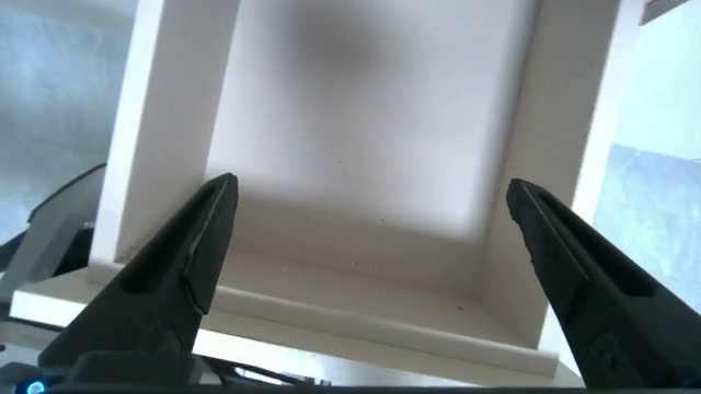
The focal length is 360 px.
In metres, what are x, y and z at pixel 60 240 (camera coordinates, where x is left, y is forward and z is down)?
(0.430, 0.524, 0.062)

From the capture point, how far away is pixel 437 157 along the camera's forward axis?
0.401 m

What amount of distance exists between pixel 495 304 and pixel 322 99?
0.278m

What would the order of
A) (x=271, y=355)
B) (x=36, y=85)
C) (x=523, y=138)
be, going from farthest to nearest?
(x=36, y=85), (x=523, y=138), (x=271, y=355)

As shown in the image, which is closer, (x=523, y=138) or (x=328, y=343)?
(x=328, y=343)

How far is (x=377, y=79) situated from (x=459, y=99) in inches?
3.69

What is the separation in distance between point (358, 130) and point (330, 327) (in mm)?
226

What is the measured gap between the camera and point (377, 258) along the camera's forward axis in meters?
0.398

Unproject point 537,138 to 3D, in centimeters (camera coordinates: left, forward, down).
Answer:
(-17.0, 32.1, -5.5)

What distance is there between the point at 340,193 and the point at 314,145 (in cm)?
6.1

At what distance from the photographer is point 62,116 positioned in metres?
0.748

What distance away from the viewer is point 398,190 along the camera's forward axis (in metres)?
0.401

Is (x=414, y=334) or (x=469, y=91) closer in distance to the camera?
(x=414, y=334)

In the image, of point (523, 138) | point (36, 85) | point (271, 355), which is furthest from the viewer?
point (36, 85)

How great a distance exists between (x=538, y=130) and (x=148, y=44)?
1.080ft

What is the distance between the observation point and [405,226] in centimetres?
39.9

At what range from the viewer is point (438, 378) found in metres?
0.215

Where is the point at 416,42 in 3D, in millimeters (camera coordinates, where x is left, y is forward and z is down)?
(-73, 385, -170)

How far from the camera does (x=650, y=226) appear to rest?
76.3 centimetres

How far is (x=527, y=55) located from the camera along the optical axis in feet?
1.227

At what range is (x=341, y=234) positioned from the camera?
397 millimetres

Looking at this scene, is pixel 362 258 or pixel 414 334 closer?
pixel 414 334
